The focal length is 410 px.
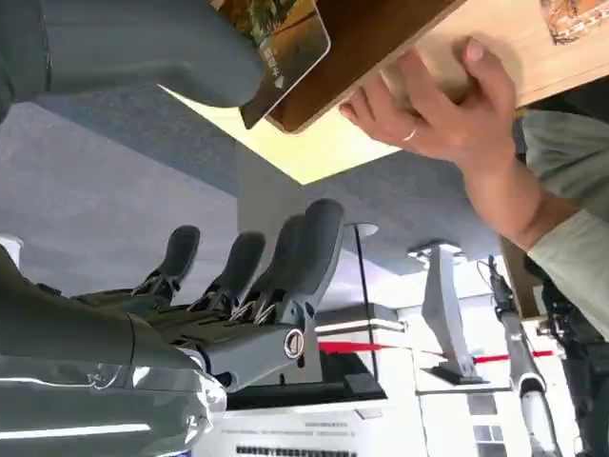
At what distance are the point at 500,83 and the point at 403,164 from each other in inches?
77.09

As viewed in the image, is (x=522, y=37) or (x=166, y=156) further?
(x=166, y=156)

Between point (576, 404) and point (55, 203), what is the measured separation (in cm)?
256.9

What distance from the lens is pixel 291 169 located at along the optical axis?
0.50 metres

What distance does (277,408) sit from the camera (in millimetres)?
995

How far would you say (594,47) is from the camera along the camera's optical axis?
355 millimetres

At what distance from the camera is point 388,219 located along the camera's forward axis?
298.9 cm

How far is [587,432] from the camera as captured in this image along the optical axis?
60.82 inches

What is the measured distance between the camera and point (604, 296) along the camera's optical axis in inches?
21.80

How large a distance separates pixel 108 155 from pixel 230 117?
65.70 inches

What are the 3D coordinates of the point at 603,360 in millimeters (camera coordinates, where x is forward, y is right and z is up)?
(1538, 1051, -467)

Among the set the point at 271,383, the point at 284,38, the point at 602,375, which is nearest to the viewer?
the point at 284,38

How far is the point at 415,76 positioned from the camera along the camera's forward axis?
327 millimetres

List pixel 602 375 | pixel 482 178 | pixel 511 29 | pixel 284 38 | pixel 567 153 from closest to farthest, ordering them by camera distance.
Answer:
pixel 284 38 < pixel 511 29 < pixel 482 178 < pixel 567 153 < pixel 602 375

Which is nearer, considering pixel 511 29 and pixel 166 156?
pixel 511 29

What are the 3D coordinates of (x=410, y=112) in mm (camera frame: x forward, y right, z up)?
(387, 96, 106)

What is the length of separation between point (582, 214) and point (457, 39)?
0.37 m

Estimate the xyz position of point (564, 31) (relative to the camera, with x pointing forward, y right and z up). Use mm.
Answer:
(335, 200, 152)

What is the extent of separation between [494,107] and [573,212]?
0.969 feet

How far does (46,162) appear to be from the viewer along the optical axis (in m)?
1.80

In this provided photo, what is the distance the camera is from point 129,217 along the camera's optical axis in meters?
2.43

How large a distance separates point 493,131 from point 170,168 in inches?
72.28

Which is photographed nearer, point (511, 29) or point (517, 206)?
point (511, 29)
